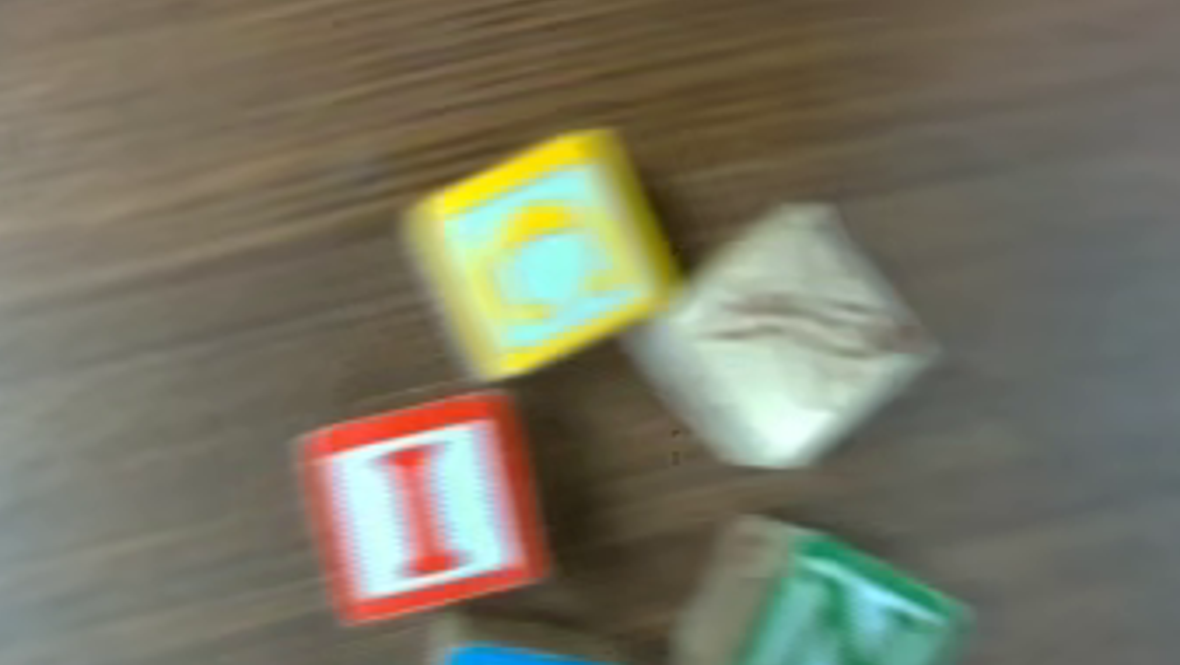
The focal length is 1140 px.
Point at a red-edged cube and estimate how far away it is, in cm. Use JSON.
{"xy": [418, 474], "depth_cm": 17.0}
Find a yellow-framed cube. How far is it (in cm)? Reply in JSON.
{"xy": [540, 253], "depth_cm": 17.1}
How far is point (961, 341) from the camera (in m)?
0.204
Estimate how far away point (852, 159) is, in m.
0.203
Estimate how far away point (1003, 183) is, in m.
0.204
